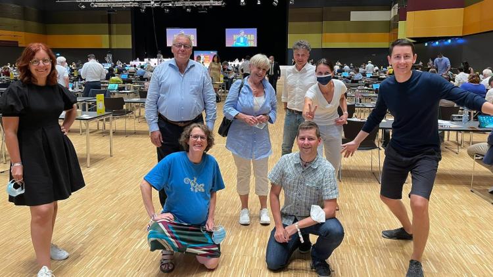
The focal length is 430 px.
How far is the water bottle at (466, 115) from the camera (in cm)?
608.2
